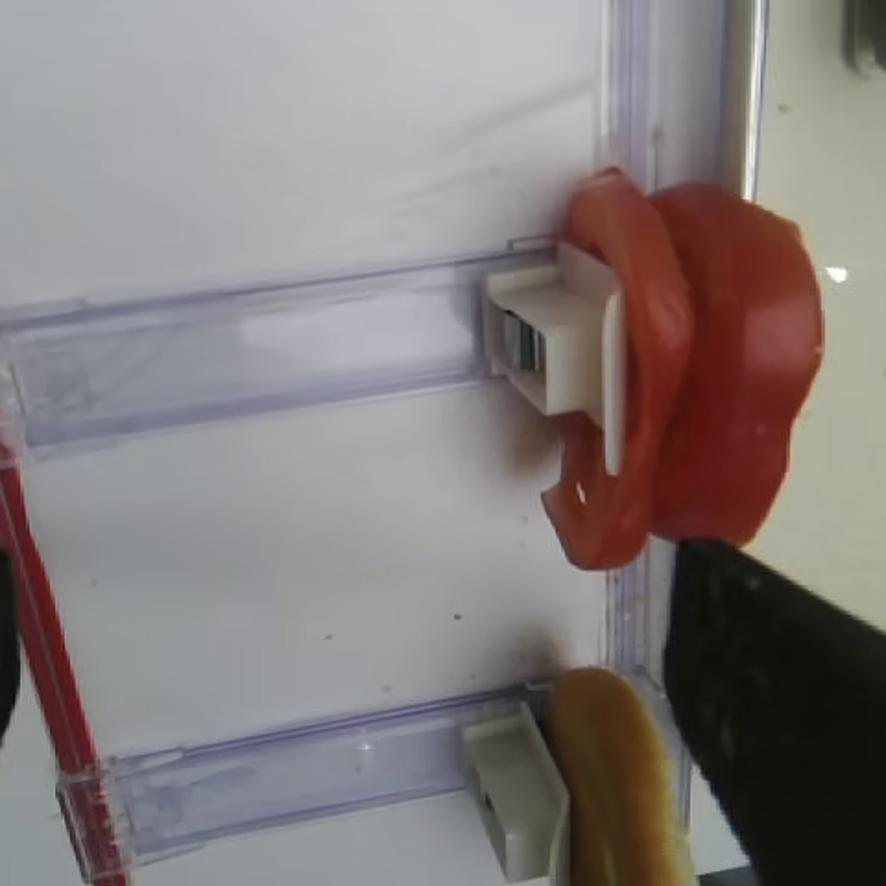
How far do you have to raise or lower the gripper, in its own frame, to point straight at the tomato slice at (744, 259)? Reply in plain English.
3.1 centimeters up.
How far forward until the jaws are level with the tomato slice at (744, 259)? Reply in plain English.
Still 7.0 centimeters.
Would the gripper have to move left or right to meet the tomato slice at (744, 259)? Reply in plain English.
Right for the tomato slice at (744, 259).
